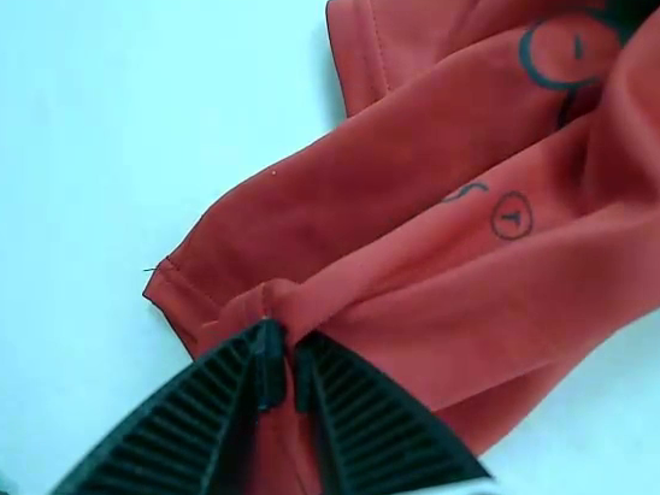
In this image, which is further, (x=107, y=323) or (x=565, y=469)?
(x=107, y=323)

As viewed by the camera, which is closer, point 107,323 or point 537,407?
point 537,407

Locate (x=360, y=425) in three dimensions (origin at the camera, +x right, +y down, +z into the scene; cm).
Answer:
(0.5, 3.1, 9.5)

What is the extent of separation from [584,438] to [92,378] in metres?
0.20

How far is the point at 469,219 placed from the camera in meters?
0.15

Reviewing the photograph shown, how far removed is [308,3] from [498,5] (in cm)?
9.0

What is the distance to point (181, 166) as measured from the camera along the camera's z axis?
24.7 cm

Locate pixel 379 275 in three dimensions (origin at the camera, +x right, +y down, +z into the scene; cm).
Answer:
(1.3, 0.7, 14.2)

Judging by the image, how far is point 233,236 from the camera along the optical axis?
0.20 meters

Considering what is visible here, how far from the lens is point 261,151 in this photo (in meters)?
0.23

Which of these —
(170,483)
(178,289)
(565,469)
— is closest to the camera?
(170,483)

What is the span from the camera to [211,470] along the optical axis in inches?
3.34

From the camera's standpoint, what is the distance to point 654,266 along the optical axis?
0.14 meters

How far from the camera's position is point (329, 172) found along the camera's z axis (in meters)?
0.18

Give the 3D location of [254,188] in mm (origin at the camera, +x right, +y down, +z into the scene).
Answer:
(-26, -21, 191)

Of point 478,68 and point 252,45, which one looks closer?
point 478,68

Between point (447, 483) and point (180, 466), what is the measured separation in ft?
0.14

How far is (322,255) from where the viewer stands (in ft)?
0.62

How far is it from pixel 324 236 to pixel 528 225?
0.07m

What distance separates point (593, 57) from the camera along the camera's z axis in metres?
0.16

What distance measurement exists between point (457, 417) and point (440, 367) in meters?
0.02

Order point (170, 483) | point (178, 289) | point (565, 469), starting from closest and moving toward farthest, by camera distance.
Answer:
1. point (170, 483)
2. point (565, 469)
3. point (178, 289)

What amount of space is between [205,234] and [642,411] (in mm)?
150
